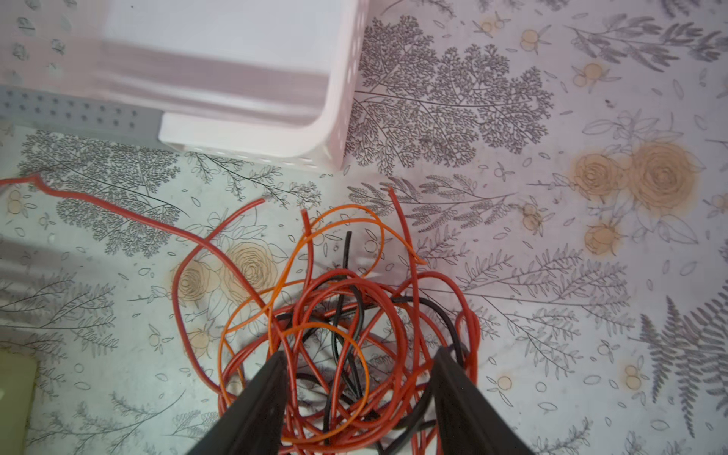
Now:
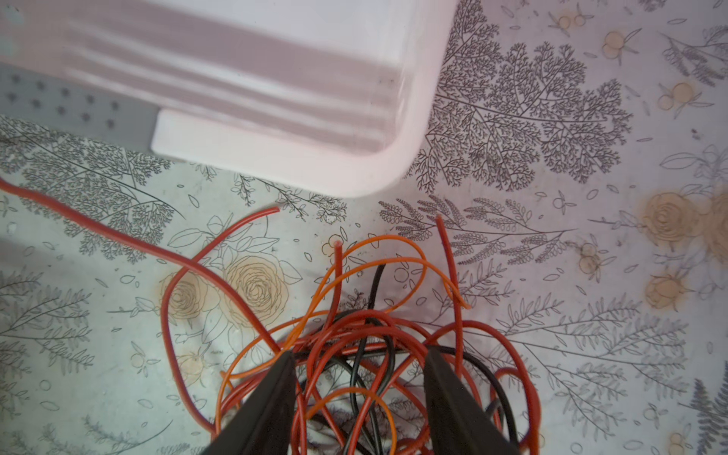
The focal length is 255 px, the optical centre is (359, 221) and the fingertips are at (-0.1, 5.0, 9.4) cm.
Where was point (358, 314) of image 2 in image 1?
[331, 274]
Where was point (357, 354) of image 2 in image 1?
[336, 314]
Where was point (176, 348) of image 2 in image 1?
[186, 326]
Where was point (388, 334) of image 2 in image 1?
[354, 283]
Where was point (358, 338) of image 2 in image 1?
[333, 294]
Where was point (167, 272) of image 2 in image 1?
[176, 262]
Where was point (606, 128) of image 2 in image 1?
[532, 107]
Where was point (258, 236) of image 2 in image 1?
[249, 225]
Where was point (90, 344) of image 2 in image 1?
[115, 329]
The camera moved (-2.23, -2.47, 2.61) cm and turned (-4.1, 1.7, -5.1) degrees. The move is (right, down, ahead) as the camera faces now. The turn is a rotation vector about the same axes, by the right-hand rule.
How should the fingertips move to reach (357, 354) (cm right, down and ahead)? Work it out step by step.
Same point in image 1: (336, 314)
Lens distortion: small
Without the rotation = (336, 314) rotated by (4.1, -1.7, 5.1) degrees = (322, 291)
Parallax in y = 291 − 354 = -63 px
Pixels from centre = 291 − 221 = 70 px
Depth = (focal length × move down − pixels from centre × move ahead) ÷ parallax = (255 × (-2.47) − 70 × 2.61) ÷ (-63) = (-629.85 − 182.7) ÷ (-63) = -812.55 ÷ (-63) = 12.9 cm
Right of the camera ≈ -0.1 cm
Down from the camera ≈ 6.3 cm
Offset = (right, down, depth) − fingertips = (-0.1, 6.3, 12.9) − (-0.1, 5.0, 9.4) = (0.0, 1.3, 3.5) cm
If I closed now, would that point be between the fingertips? no
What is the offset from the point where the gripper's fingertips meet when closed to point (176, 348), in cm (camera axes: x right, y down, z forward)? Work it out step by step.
Same point in image 1: (186, 326)
Lens distortion: small
Without the rotation = (186, 326) rotated by (4.1, -1.7, 5.1) degrees = (171, 291)
Parallax in y = 291 − 348 = -57 px
Pixels from centre = 291 − 221 = 70 px
Depth = (focal length × move down − pixels from centre × move ahead) ÷ parallax = (255 × (-2.47) − 70 × 2.61) ÷ (-57) = (-629.85 − 182.7) ÷ (-57) = -812.55 ÷ (-57) = 14.3 cm
Right of the camera ≈ -10.3 cm
Down from the camera ≈ 6.7 cm
Offset = (right, down, depth) − fingertips = (-10.3, 6.7, 14.3) − (-0.1, 5.0, 9.4) = (-10.2, 1.7, 4.9) cm
If I closed now, would that point be between the fingertips? no
